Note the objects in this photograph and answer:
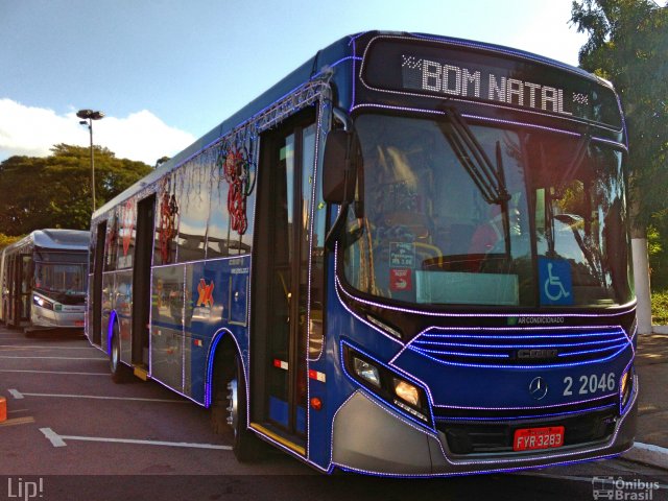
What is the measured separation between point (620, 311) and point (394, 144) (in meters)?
2.07

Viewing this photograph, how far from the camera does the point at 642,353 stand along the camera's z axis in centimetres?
1243

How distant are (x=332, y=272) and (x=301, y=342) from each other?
32.7 inches

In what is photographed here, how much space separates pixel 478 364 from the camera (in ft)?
14.4

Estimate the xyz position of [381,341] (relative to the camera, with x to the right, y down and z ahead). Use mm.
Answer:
(292, 562, 4289)

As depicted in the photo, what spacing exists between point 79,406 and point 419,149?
6499mm

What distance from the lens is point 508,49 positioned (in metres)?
5.06

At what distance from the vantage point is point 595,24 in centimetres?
1387

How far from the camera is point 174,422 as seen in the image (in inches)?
319

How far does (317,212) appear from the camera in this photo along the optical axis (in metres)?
4.80

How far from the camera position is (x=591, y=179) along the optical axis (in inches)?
202

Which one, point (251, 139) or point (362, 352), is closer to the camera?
point (362, 352)

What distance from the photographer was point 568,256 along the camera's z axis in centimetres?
485

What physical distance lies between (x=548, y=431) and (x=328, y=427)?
4.68ft

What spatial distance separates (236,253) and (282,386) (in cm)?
138

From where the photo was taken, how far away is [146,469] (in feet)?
19.9

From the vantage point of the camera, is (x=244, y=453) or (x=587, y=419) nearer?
(x=587, y=419)

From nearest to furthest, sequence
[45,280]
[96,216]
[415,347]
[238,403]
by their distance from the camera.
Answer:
1. [415,347]
2. [238,403]
3. [96,216]
4. [45,280]

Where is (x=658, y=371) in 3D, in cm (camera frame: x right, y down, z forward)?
(484, 180, 1041)

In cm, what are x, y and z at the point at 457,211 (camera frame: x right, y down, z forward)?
(81, -26, 454)

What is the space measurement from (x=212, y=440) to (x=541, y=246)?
4.10 metres

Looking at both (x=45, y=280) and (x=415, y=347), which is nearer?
(x=415, y=347)

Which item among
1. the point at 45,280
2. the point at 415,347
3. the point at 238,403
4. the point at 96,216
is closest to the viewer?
the point at 415,347
